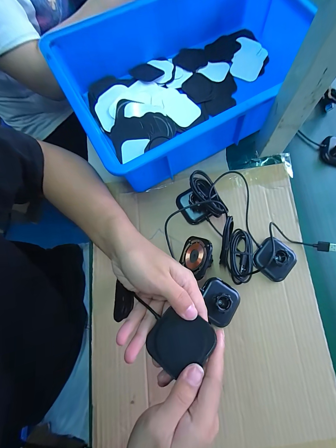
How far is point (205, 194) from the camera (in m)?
0.302
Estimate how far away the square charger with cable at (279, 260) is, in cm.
31.5
